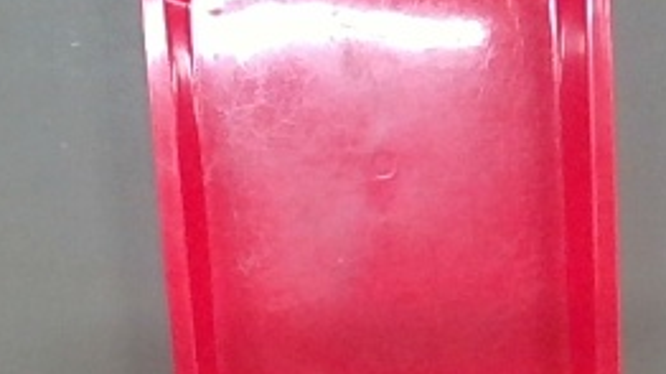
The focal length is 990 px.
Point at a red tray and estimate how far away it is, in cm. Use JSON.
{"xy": [385, 100], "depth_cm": 58.7}
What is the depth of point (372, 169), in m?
0.59
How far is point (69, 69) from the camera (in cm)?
58.5
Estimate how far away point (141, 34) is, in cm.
58.2
